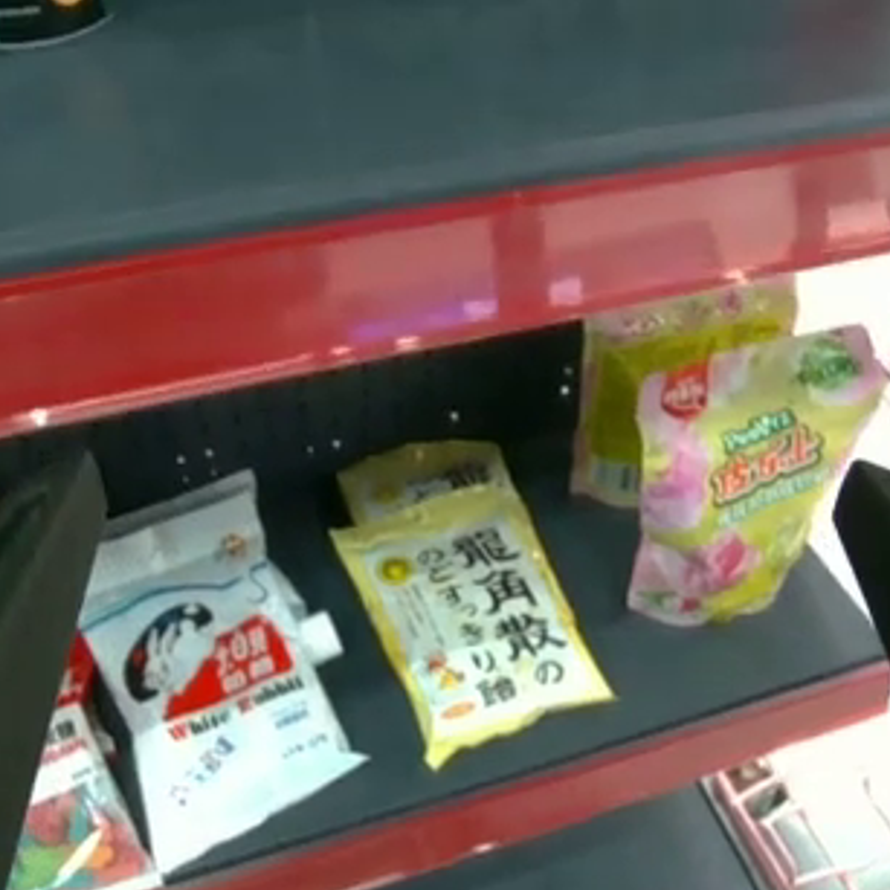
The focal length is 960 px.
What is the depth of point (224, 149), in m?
0.27
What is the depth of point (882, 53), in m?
0.31
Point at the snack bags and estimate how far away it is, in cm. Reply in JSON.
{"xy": [479, 633], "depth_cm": 62.3}
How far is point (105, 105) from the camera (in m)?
0.29
